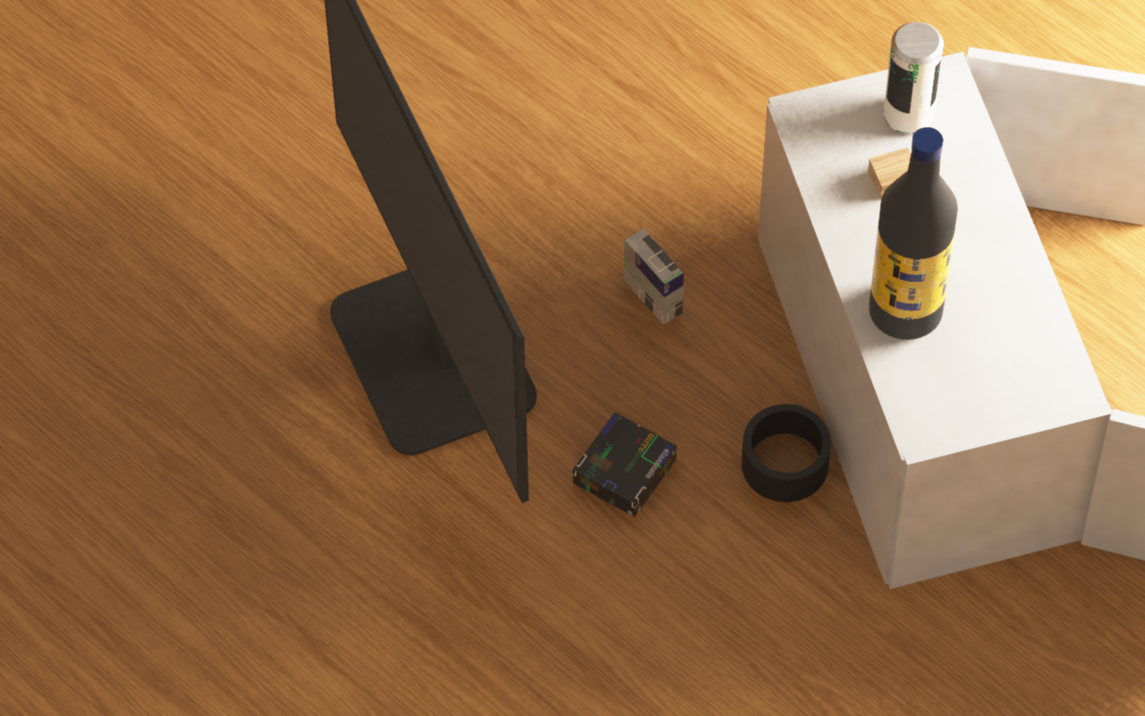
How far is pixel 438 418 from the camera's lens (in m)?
4.19

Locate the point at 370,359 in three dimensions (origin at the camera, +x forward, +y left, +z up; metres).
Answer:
(4.226, 0.219, -0.001)

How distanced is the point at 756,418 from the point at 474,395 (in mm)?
310

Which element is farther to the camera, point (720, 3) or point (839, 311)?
point (720, 3)

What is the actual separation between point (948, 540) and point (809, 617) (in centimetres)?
16.8

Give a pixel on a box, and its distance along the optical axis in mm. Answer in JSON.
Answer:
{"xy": [653, 276], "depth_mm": 4203}

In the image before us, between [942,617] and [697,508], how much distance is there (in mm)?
286

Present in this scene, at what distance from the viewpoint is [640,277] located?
4.24m

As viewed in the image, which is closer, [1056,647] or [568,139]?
[1056,647]

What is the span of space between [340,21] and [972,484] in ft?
2.66

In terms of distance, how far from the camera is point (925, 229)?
3.78 meters

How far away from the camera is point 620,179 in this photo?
14.304 ft

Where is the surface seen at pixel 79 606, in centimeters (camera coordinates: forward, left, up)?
(408.0, 51.8, -26.1)

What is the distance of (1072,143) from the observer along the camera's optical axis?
4.22 meters

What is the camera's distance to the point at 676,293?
4221mm

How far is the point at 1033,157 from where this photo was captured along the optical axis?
4.25m

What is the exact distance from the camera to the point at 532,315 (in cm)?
426.6

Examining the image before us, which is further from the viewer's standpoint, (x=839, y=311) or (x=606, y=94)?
(x=606, y=94)
